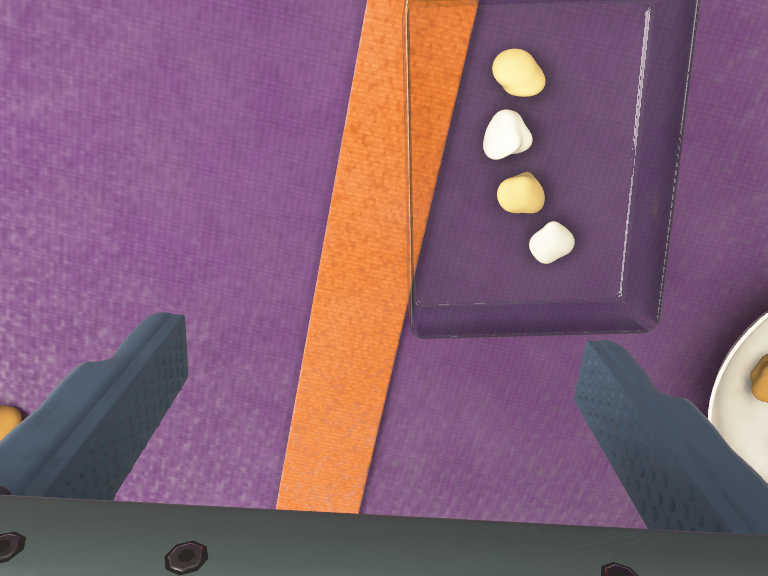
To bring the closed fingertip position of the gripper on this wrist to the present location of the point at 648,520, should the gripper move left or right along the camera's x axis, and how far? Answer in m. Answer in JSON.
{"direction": "right", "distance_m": 0.055}

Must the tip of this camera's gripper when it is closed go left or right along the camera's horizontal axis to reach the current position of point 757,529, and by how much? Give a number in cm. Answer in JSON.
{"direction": "right", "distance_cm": 6.1}

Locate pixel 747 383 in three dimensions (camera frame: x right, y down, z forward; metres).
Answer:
(0.240, 0.063, 0.378)

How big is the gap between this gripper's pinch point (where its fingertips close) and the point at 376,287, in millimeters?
202

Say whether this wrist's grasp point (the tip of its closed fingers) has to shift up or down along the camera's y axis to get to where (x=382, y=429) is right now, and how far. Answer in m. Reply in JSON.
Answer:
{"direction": "down", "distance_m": 0.079}

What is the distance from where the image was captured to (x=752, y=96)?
0.33 metres

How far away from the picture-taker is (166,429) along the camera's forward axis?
0.40 meters

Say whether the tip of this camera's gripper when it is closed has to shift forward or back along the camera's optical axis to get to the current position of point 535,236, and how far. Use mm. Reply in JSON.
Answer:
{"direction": "forward", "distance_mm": 180}

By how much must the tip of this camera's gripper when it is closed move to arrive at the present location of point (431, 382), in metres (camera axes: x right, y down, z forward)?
(0.032, 0.044, 0.227)

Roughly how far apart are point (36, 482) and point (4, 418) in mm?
363

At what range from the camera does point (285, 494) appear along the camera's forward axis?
41.2 centimetres

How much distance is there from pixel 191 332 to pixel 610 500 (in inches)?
12.61

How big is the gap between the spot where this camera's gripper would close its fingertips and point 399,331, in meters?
0.21

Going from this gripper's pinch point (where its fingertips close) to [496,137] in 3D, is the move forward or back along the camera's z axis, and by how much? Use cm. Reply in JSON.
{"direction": "forward", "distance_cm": 16.3}

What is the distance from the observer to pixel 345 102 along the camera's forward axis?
1.094 feet

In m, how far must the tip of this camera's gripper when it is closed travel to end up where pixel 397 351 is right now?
0.22

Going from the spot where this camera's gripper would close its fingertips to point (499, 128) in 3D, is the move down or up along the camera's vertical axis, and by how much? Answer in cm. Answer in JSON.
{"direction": "up", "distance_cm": 11.0}

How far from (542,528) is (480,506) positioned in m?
0.37

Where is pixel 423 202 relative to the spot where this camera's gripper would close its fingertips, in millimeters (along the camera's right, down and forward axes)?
(23, -71, 183)

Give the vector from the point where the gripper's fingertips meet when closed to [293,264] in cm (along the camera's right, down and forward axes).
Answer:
(-5.8, -3.5, 20.1)
